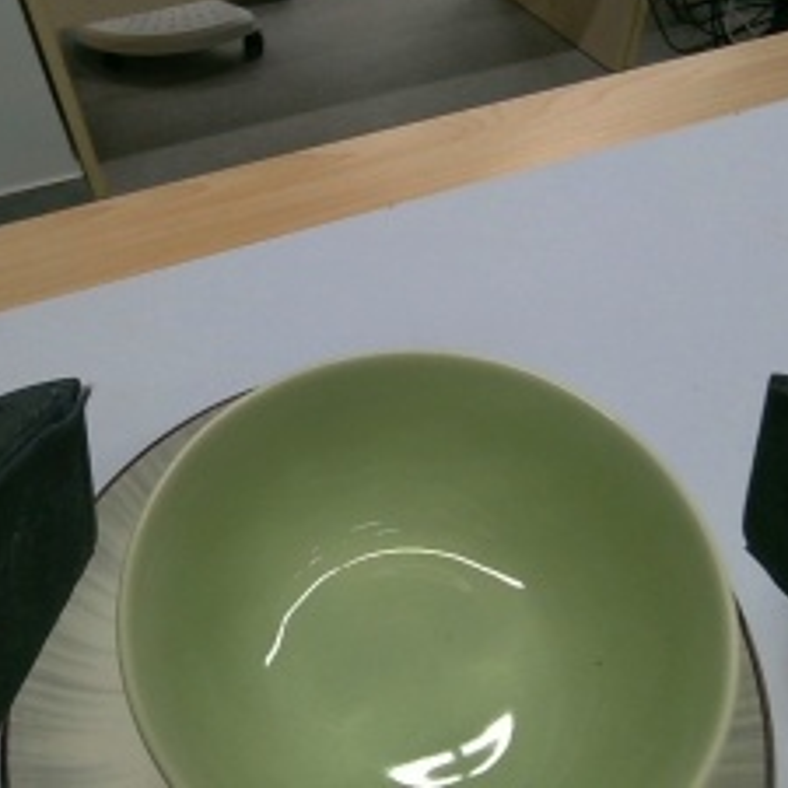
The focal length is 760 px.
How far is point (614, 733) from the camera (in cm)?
16.4
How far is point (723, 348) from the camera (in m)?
0.287
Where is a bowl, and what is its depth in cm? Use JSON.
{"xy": [425, 600], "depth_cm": 20.8}
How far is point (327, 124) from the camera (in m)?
1.501
